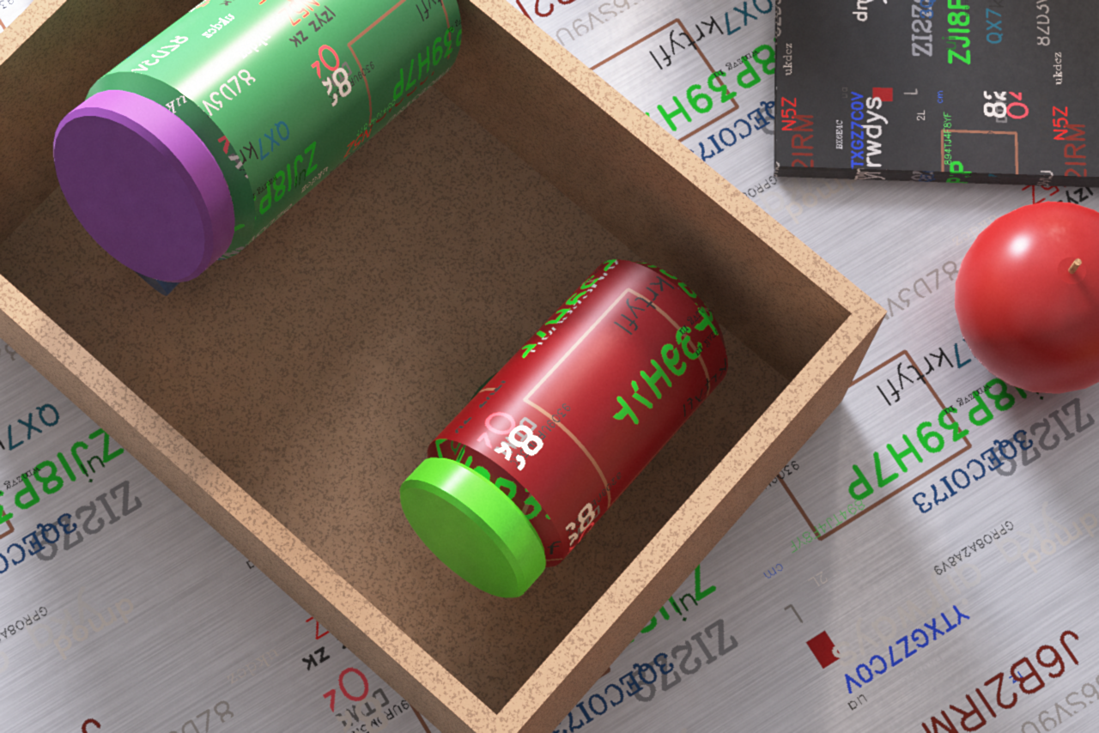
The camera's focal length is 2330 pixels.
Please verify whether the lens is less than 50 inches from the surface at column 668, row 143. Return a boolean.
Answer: True
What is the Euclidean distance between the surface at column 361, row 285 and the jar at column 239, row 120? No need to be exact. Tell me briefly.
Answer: Around 7 inches, point to point.
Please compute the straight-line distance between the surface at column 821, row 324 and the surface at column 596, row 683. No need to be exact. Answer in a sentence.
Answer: The distance is about 6 inches.
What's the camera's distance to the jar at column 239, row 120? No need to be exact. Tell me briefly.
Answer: About 29 inches.
